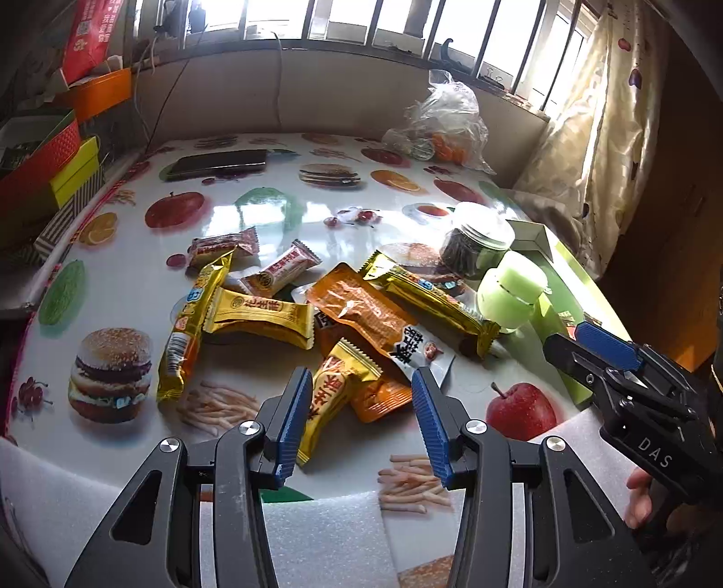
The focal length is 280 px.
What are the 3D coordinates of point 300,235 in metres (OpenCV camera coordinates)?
(-0.061, -0.070, 0.278)

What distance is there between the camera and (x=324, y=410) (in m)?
0.15

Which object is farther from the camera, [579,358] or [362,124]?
[362,124]

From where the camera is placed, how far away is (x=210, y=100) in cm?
41.0

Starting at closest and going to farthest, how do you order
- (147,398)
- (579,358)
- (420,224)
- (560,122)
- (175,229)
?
(579,358) < (147,398) < (175,229) < (420,224) < (560,122)

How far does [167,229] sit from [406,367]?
0.944 ft

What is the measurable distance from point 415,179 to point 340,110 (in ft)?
0.90

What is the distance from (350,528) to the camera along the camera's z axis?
122 mm

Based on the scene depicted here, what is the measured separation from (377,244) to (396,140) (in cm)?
33.5

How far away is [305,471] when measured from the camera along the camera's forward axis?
14.5 cm

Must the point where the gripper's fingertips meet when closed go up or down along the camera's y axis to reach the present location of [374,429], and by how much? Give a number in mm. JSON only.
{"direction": "down", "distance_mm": 48}

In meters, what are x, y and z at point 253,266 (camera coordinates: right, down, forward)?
(-0.096, -0.034, 0.240)

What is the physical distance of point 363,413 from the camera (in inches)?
6.74

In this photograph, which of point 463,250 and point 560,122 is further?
point 560,122

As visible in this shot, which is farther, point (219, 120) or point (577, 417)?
point (219, 120)

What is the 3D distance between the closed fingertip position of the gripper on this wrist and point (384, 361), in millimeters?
71

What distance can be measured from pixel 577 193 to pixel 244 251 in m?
0.84

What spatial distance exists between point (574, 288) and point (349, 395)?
0.36 meters

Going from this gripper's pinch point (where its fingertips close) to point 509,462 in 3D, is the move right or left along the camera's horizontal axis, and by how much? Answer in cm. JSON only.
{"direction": "right", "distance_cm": 3.9}

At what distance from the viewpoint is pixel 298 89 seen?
0.46m

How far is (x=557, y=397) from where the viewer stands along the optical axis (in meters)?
0.21

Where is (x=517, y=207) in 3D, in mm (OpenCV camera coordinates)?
(314, -191, 464)

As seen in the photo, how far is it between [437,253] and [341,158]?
0.864 ft

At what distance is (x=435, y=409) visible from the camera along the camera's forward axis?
3.37 inches

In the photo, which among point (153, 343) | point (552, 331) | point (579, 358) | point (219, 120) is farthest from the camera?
point (219, 120)

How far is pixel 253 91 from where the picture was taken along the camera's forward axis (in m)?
0.43

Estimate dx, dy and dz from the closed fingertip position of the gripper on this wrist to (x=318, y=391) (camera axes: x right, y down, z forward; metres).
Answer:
(-0.024, 0.018, 0.029)
